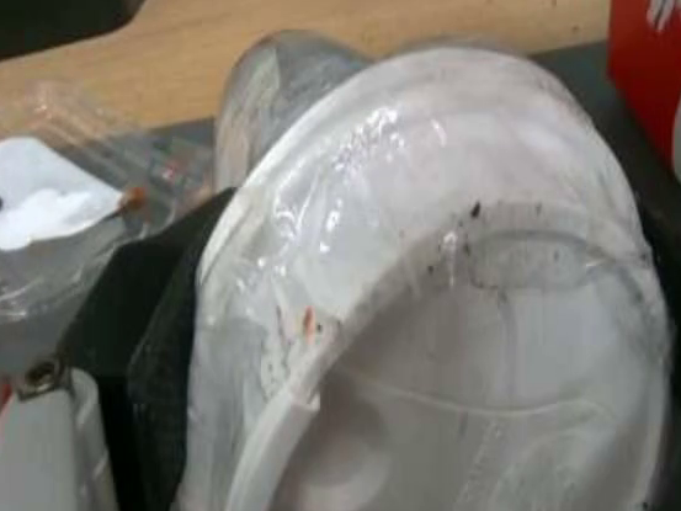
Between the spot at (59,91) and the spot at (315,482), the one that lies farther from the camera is the spot at (59,91).
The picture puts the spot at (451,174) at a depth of 88 mm.
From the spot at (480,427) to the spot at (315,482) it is 25 mm.
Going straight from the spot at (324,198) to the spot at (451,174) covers 20 mm.
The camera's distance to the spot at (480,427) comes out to 90 mm.
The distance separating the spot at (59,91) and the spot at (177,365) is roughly 358 mm.
